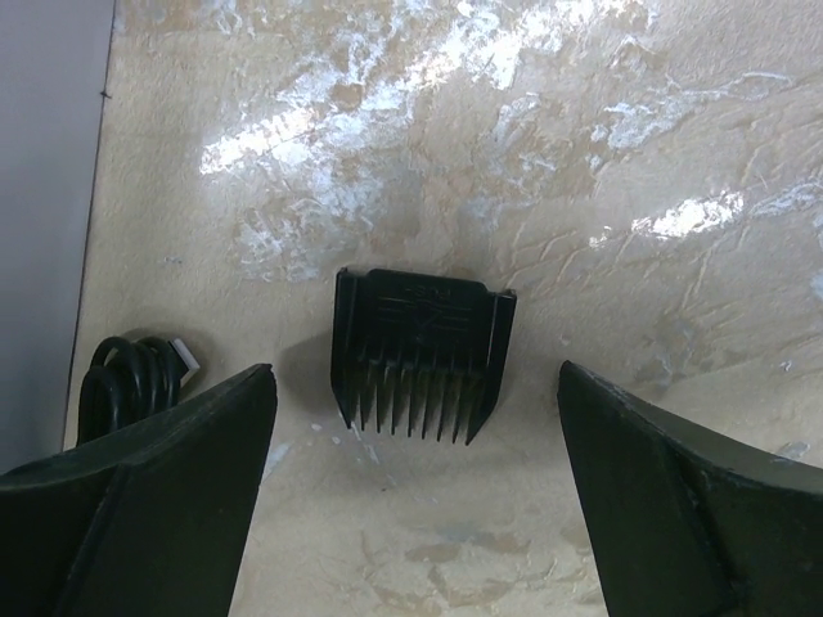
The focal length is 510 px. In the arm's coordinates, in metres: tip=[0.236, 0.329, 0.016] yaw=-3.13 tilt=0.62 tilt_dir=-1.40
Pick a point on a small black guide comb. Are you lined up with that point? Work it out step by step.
Small black guide comb: pixel (422, 354)
Going straight down, the gripper lands at: (417, 377)
Gap right in the picture ≈ 0.002 m
Gap up in the picture ≈ 0.009 m
Picture right, in the arm's axes = (cos(yaw), sin(yaw)) = (cos(-3.13), sin(-3.13)) = (-1.000, -0.012)
Picture up, in the arm's axes = (-sin(yaw), cos(yaw)) = (0.012, -1.000)
Move = gap right × picture right + gap up × picture up = 0.002 × (-1.000, -0.012) + 0.009 × (0.012, -1.000) = (-0.002, -0.009) m
New position = tip + move = (0.236, 0.329) + (-0.002, -0.009) = (0.234, 0.320) m
Length of the move = √((-0.002)² + (-0.009)²) = 0.009 m
Lined up (within 0.02 m)? 0.009 < 0.02, so yes
